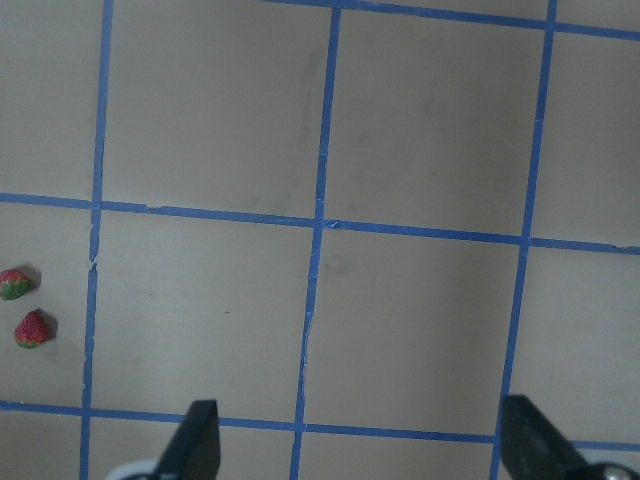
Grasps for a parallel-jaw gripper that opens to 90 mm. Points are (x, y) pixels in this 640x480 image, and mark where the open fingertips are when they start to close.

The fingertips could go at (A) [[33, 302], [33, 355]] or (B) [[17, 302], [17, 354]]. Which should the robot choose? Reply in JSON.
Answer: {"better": "A", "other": "slips"}

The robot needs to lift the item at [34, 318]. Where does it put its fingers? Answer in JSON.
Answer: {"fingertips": [[12, 332], [55, 326]]}

